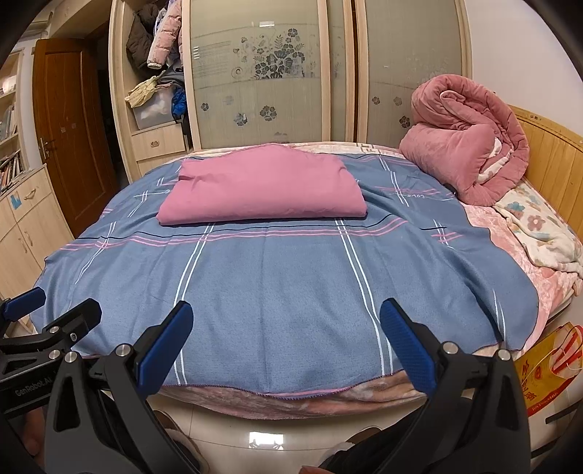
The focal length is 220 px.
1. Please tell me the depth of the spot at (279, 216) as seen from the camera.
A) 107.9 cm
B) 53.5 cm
B
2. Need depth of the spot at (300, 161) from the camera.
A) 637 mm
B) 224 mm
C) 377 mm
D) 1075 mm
A
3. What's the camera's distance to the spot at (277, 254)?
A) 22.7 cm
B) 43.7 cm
B
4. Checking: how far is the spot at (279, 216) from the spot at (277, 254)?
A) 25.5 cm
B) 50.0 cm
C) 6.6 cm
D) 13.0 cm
D
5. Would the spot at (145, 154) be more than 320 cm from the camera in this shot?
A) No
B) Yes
A
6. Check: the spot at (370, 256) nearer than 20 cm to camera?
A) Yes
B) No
B
